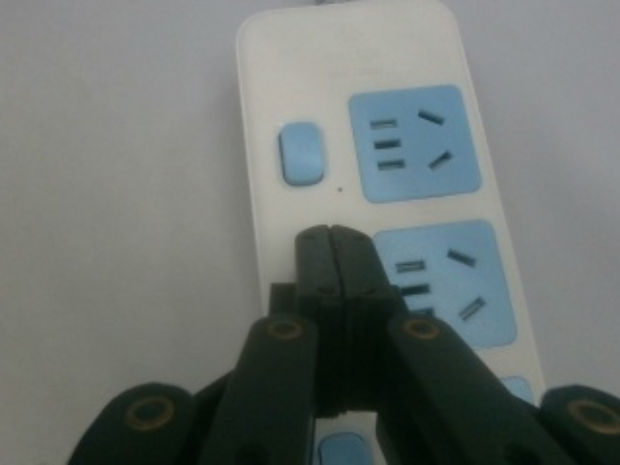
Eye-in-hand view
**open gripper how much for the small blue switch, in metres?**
0.01

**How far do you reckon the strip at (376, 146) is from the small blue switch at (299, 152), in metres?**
0.02

